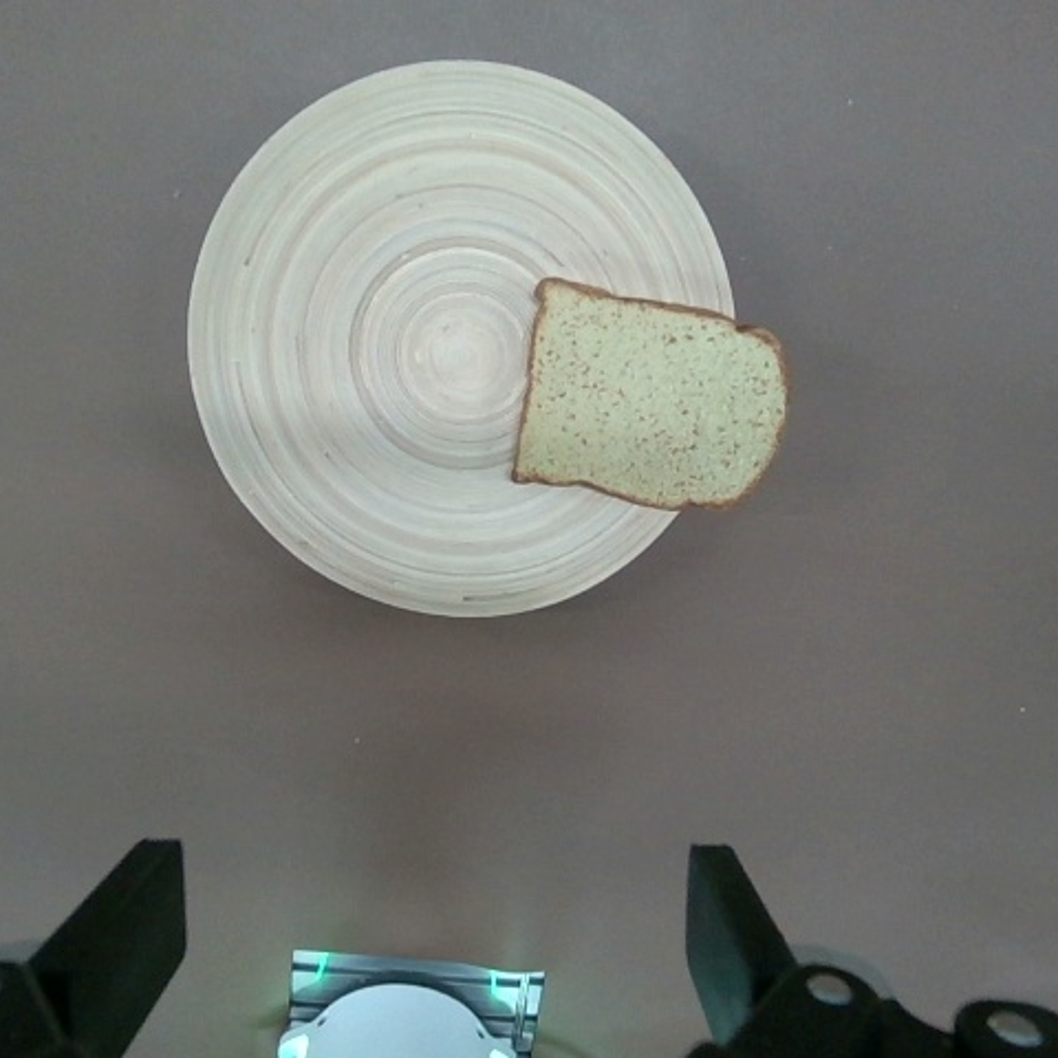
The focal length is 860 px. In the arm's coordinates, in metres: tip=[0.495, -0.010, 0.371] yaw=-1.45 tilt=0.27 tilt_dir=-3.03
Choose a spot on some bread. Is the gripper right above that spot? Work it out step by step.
Bread: at (655, 402)
Spot straight below the gripper: (476, 422)
Error right in the image: about 0.099 m
Error up in the image: about 0.019 m
Image right, in the arm's axes = (cos(yaw), sin(yaw)) = (cos(-1.45), sin(-1.45)) = (0.121, -0.993)
Image up, in the arm's axes = (-sin(yaw), cos(yaw)) = (0.993, 0.121)
Move = error right * image right + error up * image up = 0.099 * (0.121, -0.993) + 0.019 * (0.993, 0.121) = (0.031, -0.096) m
Goal = tip + move = (0.495, -0.010) + (0.031, -0.096) = (0.526, -0.106) m
Distance to move = sqrt(0.031^2 + (-0.096)^2) = 0.101 m
Lined up (within 0.02 m)? 0.101 >= 0.02, so no
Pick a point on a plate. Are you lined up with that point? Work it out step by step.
Plate: at (382, 243)
Spot straight below the gripper: (476, 422)
Error right in the image: about -0.050 m
Error up in the image: about 0.103 m
Image right, in the arm's axes = (cos(yaw), sin(yaw)) = (cos(-1.45), sin(-1.45)) = (0.121, -0.993)
Image up, in the arm's axes = (-sin(yaw), cos(yaw)) = (0.993, 0.121)
Move = error right * image right + error up * image up = -0.050 * (0.121, -0.993) + 0.103 * (0.993, 0.121) = (0.096, 0.062) m
Goal = tip + move = (0.495, -0.010) + (0.096, 0.062) = (0.591, 0.052) m
Distance to move = sqrt(0.096^2 + 0.062^2) = 0.114 m
Lined up (within 0.02 m)? 0.114 >= 0.02, so no
